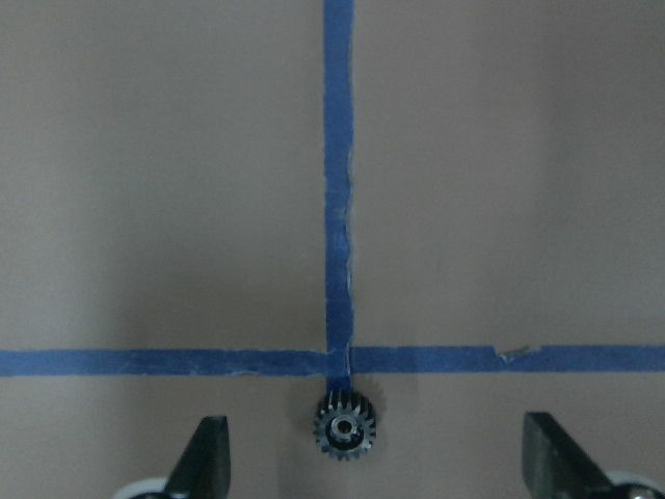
Q: How wide do my fingers need to spread to hold the small dark toothed gear?
(A) 6 millimetres
(B) 11 millimetres
(C) 22 millimetres
(D) 42 millimetres
A: (C)
